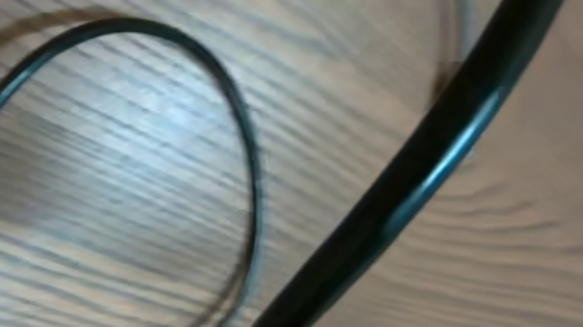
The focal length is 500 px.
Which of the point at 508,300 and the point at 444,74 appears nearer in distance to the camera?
the point at 444,74

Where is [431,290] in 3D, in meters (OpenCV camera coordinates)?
(0.080, 0.074, 0.298)

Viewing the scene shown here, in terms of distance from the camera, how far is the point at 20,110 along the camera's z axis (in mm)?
166

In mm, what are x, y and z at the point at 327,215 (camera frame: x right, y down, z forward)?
(17, 25, 246)

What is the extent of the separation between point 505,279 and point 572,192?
73mm

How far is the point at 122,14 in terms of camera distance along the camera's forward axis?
177mm

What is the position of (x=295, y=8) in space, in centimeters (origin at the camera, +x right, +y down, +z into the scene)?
(0.1, -6.4, 21.3)

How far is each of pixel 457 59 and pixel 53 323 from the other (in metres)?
0.23

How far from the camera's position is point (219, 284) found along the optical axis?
0.734 feet

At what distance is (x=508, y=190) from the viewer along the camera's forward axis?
31.1 cm

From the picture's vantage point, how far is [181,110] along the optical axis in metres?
0.20

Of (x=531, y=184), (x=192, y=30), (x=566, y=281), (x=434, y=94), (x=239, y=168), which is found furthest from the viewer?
(x=566, y=281)

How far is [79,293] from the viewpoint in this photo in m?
0.19

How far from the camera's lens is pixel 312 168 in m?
0.24

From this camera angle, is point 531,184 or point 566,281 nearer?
point 531,184

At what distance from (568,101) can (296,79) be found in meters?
0.19

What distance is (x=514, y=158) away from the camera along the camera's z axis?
0.31 metres

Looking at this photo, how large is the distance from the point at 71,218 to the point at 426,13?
185 millimetres

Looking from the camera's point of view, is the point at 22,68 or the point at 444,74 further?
the point at 444,74

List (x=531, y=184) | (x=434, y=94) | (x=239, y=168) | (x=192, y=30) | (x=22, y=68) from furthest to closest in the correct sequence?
(x=531, y=184) → (x=434, y=94) → (x=239, y=168) → (x=192, y=30) → (x=22, y=68)

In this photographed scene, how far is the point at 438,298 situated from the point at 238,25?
0.20 metres

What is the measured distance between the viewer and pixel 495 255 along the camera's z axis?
32.1cm

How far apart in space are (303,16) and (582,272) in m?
0.29
